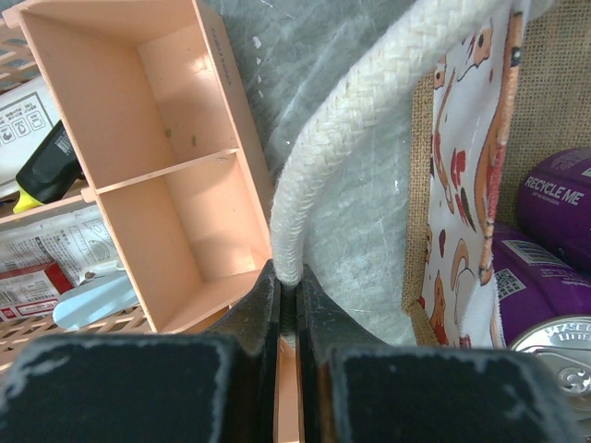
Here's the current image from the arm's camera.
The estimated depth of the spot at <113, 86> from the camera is 200 mm.
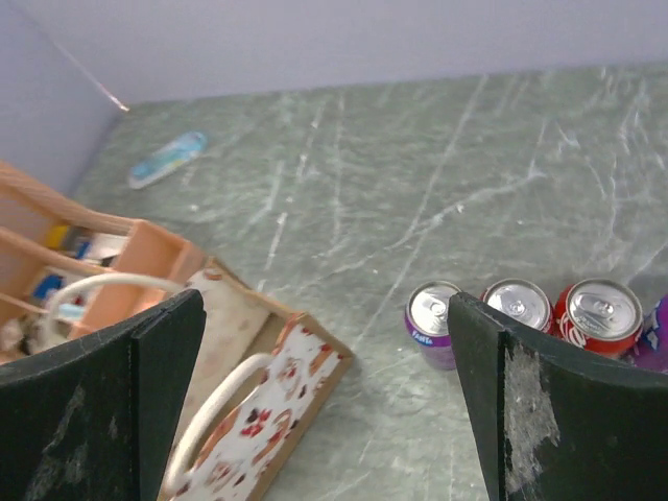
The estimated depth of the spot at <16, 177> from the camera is 584 mm.
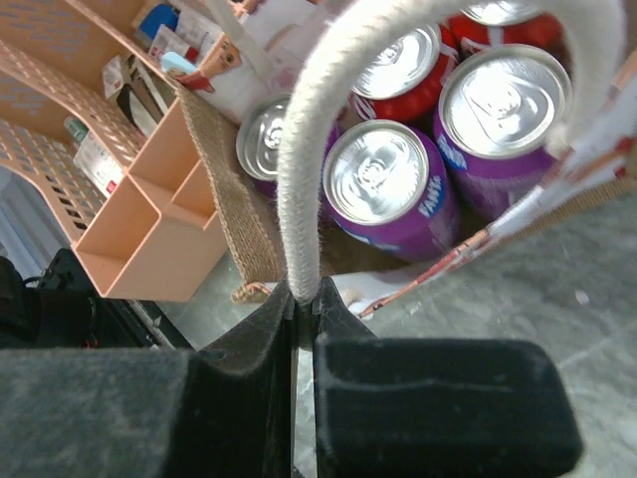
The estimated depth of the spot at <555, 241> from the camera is 255 mm.
